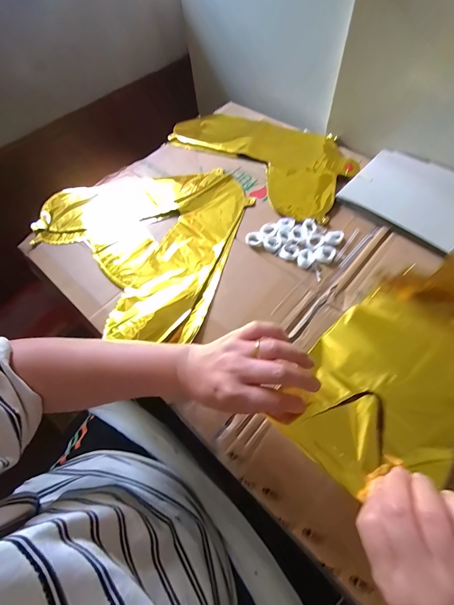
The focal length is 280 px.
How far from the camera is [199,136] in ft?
2.215

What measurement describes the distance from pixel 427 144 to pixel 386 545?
24.89 inches

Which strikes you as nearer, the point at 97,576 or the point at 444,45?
the point at 97,576

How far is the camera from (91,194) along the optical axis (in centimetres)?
56.4

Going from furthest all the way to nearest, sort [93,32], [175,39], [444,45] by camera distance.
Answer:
[175,39] > [93,32] > [444,45]

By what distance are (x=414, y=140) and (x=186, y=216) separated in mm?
460

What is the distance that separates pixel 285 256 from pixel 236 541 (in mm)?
429

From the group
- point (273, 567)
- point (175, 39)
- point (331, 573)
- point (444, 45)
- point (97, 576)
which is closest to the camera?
point (97, 576)

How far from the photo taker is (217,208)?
509 millimetres

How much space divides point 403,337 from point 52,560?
1.180ft

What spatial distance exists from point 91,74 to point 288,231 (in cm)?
68.4

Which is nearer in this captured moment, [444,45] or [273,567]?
[273,567]

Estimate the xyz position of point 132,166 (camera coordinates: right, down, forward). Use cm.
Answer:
(-20.0, -28.9, 60.6)

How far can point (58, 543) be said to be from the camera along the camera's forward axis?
21.3cm

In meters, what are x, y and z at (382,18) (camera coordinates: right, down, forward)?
(0.240, -0.440, 0.441)

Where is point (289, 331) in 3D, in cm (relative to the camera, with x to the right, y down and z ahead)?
(8.5, 3.9, 38.9)

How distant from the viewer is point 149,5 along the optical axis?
0.779 m

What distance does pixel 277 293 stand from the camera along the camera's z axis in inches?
16.46

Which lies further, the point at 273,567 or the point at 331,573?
the point at 273,567

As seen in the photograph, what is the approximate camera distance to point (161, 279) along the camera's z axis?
439 millimetres

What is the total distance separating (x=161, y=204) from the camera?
51.1 centimetres

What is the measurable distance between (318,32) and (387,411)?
1.547 metres

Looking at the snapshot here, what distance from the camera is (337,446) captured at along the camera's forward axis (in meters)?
0.267
